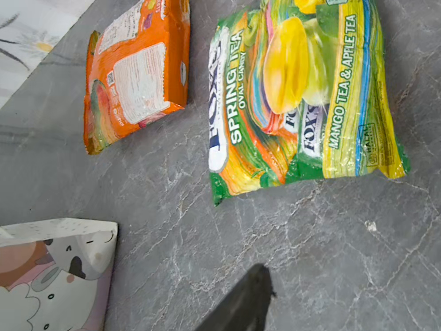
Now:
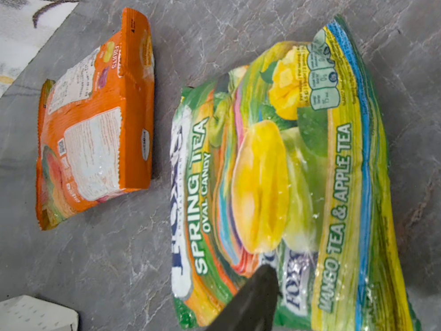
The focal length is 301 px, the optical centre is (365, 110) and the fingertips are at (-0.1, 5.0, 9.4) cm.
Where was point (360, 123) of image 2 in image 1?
[362, 16]
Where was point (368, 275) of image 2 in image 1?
[366, 118]
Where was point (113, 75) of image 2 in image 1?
[157, 17]
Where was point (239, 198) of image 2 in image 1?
[269, 76]
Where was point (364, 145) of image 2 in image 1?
[365, 32]
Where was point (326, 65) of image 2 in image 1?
out of view
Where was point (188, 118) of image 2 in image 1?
[226, 33]
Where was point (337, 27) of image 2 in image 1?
out of view
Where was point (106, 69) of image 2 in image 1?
[150, 14]
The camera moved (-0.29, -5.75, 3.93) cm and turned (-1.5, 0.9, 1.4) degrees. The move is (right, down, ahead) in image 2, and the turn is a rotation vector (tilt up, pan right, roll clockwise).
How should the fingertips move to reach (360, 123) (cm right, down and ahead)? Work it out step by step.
Match in image 1: (362, 16)
Lens distortion: small, but non-square pixels can throw off triangulation
Depth by eye ≈ 12.4 cm
Right of the camera = (x − centre x) × depth ÷ focal length = (360 − 365) × 12.4 ÷ 301 = -0.2 cm
Down from the camera = (y − centre y) × depth ÷ focal length = (123 − 110) × 12.4 ÷ 301 = 0.5 cm
Offset = (right, down, depth) − fingertips = (-0.2, 0.5, 12.4) − (-0.1, 5.0, 9.4) = (-0.1, -4.5, 3.0) cm
Would closing now pinch that exact spot? no
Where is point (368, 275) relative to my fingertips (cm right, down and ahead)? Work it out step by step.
Match in image 1: (366, 118)
Lens distortion: small
With the camera's turn undone = (366, 118) rotated by (1.5, -0.9, -1.4) degrees = (361, 110)
Shift in y = 110 − 275 = -165 px
Pixels from centre = 110 − 110 = 0 px
Depth = (focal length × move down − pixels from centre × move ahead) ÷ shift = (301 × (-5.75) − 0 × 3.93) ÷ (-165) = (-1730.75 − 0) ÷ (-165) = -1730.75 ÷ (-165) = 10.5 cm
Right of the camera ≈ 0.1 cm
Down from the camera ≈ 5.4 cm
Offset = (right, down, depth) − fingertips = (0.1, 5.4, 10.5) − (-0.1, 5.0, 9.4) = (0.2, 0.4, 1.1) cm
Would closing now pinch that exact spot? maybe
